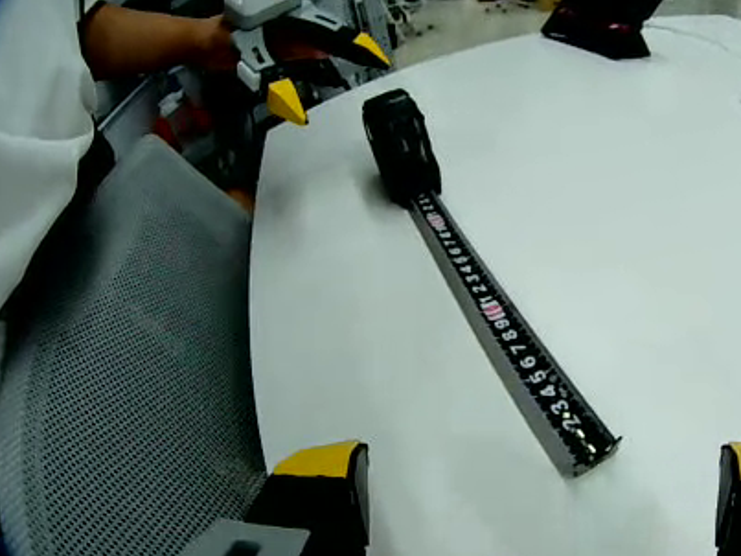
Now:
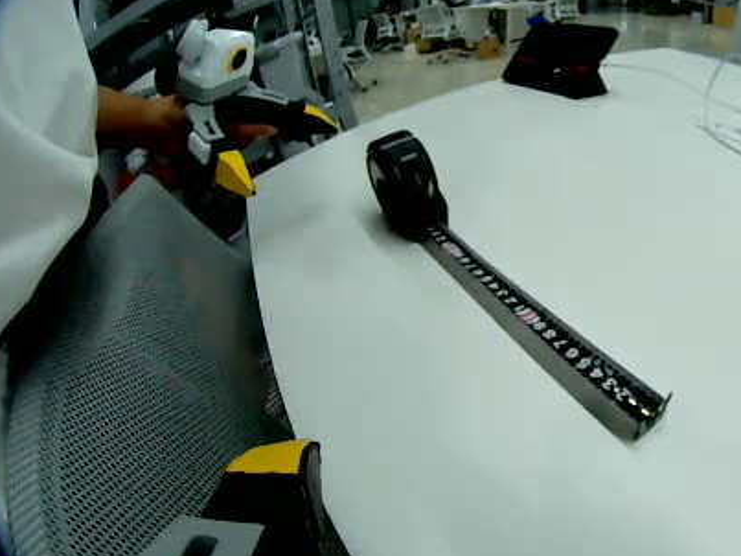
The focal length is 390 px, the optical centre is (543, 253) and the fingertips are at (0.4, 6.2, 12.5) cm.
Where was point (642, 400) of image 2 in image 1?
[591, 434]
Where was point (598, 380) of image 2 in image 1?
[548, 400]
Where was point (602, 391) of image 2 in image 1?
[548, 415]
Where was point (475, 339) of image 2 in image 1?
[436, 327]
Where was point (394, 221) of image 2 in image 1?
[387, 186]
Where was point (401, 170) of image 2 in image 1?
[394, 131]
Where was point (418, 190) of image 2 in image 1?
[405, 155]
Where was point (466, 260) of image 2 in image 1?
[446, 235]
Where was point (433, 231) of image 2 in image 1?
[422, 198]
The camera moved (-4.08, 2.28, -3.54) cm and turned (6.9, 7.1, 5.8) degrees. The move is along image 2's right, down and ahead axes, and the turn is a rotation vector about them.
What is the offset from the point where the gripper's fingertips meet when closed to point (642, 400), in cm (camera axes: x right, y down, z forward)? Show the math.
Match in image 1: (591, 434)
Lens distortion: large, but it has little effect on this depth
Corrected for the turn = (591, 434) rotated by (-6.9, -7.1, -5.8) degrees = (565, 489)
Shift in y = 489 - 400 = 89 px
Pixels from centre = 489 - 253 = 236 px
Depth = (focal length * move down - pixels from centre * move ahead) / shift = (390 * 2.28 - 236 * (-3.54)) / 89 = (889.2 - (-835.44)) / 89 = 1724.64 / 89 = 19.4 cm
Right of the camera ~ 5.3 cm
Down from the camera ~ 7.8 cm
From the fingertips = (right, down, depth) - fingertips = (5.3, 7.8, 19.4) - (0.4, 6.2, 12.5) = (4.9, 1.6, 6.9) cm
Between the fingers? no
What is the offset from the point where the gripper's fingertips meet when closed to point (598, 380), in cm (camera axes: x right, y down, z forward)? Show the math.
Match in image 1: (548, 400)
Lens distortion: small
Corrected for the turn = (548, 400) rotated by (-6.9, -7.1, -5.8) degrees = (517, 458)
Shift in x = 517 - 598 = -81 px
Pixels from centre = 517 - 543 = -26 px
Depth = (focal length * move right - pixels from centre * move ahead) / shift = (390 * (-4.08) - (-26) * (-3.54)) / (-81) = (-1591.2 - 92.04) / (-81) = -1683.24 / (-81) = 20.8 cm
Right of the camera ~ 3.0 cm
Down from the camera ~ 7.1 cm
From the fingertips = (right, down, depth) - fingertips = (3.0, 7.1, 20.8) - (0.4, 6.2, 12.5) = (2.6, 0.9, 8.3) cm
Between the fingers? no
